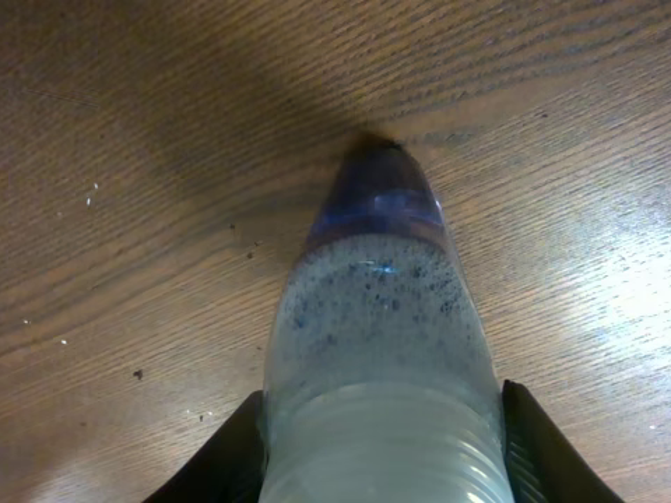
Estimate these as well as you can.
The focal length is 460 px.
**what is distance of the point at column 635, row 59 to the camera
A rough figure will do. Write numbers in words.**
one hundred forty-five millimetres

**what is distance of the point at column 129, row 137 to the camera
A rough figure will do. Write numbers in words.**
one hundred seventy-six millimetres

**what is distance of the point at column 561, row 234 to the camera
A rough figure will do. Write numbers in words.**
one hundred seventy-two millimetres

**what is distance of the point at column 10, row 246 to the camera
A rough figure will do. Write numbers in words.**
two hundred millimetres

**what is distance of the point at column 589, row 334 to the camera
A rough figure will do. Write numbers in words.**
one hundred eighty-eight millimetres

